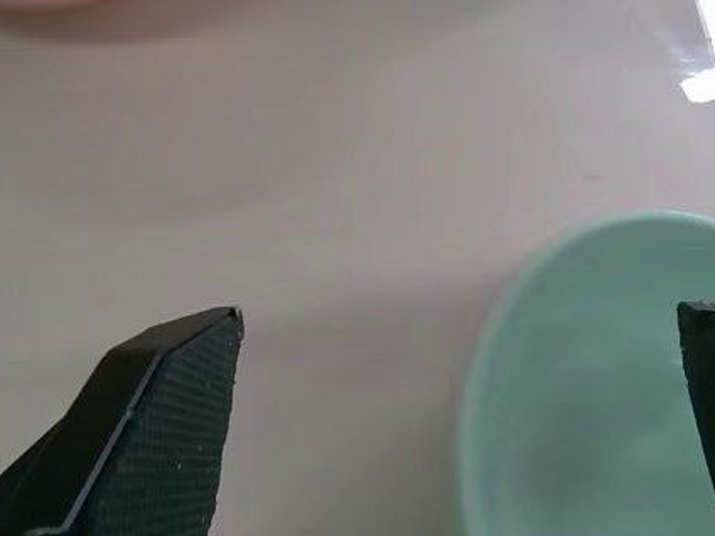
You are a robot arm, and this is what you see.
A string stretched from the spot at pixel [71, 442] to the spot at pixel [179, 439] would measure 1.3 cm.
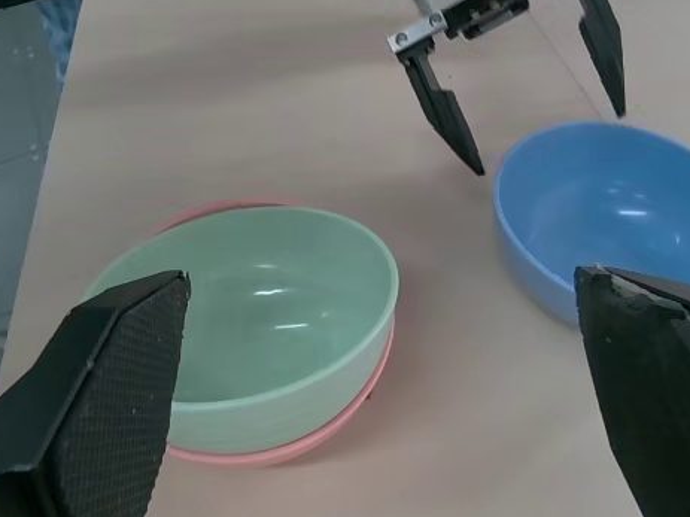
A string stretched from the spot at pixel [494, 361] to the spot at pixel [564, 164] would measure 12.4 cm.
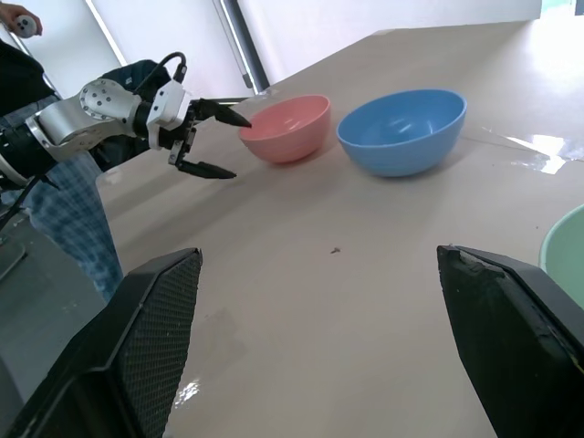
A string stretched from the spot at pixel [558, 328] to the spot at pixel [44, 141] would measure 50.6 cm.
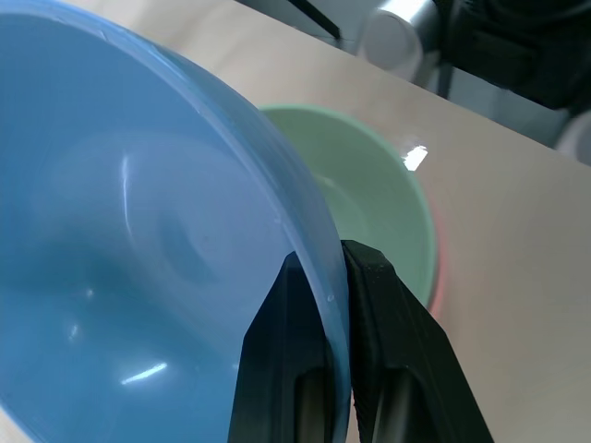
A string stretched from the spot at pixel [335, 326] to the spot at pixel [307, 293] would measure 0.9 cm.
